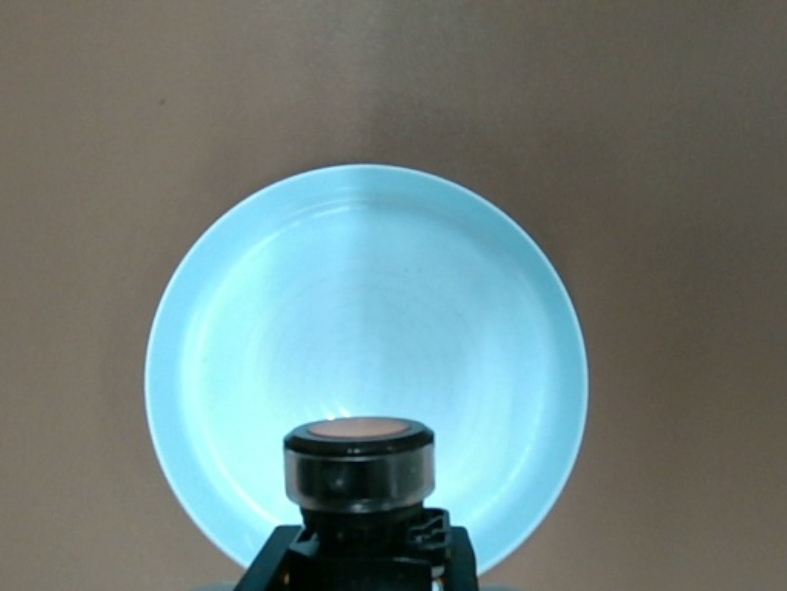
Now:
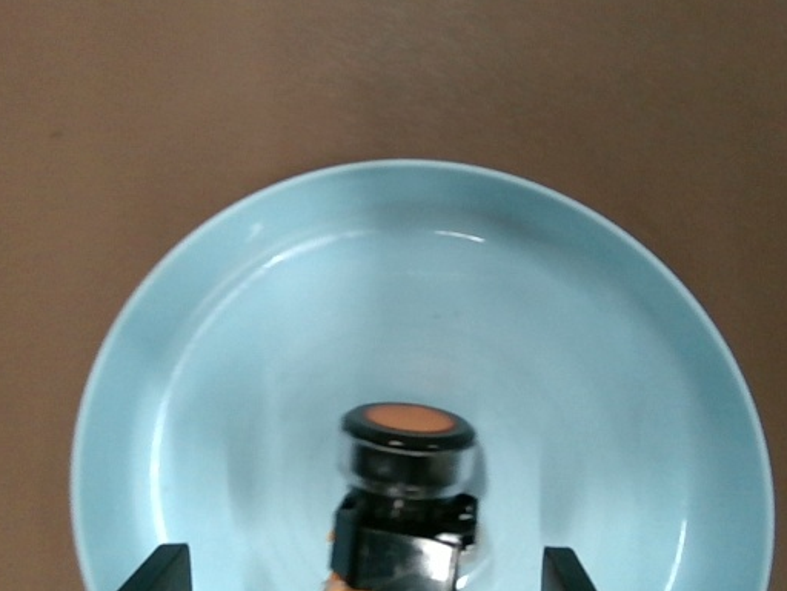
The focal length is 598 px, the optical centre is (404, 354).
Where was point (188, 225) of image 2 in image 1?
[238, 180]
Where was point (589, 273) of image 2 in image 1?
[503, 256]
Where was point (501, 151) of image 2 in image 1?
[460, 170]
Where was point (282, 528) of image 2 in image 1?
[276, 400]
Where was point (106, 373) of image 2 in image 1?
[173, 273]
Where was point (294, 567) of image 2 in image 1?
[281, 427]
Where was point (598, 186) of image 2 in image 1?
[517, 204]
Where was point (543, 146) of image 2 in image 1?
[486, 172]
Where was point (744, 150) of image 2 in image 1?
[606, 196]
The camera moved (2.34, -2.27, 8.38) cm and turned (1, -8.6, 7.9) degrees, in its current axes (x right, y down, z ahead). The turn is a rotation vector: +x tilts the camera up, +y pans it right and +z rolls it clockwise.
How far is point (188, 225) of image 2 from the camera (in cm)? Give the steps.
Same point in image 1: (238, 180)
Lens distortion: small
Corrected for the turn = (238, 180) rotated by (-1, 8.6, -7.9) degrees = (311, 214)
Shift in x = 311 - 188 = 123 px
Pixels from centre = 311 - 404 = -93 px
Depth = (focal length * move right - pixels from centre * move ahead) / shift = (598 * 2.34 - (-93) * 8.38) / 123 = (1399.32 - (-779.34)) / 123 = 2178.66 / 123 = 17.7 cm
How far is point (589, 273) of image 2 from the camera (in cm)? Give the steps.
Same point in image 1: (503, 256)
Lens distortion: small
Corrected for the turn = (503, 256) rotated by (-1, 8.6, -7.9) degrees = (583, 244)
Shift in y = 244 - 273 = -29 px
Pixels from centre = 244 - 354 = -110 px
Depth = (focal length * move down - pixels from centre * move ahead) / shift = (598 * (-2.27) - (-110) * 8.38) / (-29) = (-1357.46 - (-921.8)) / (-29) = -435.66 / (-29) = 15.0 cm
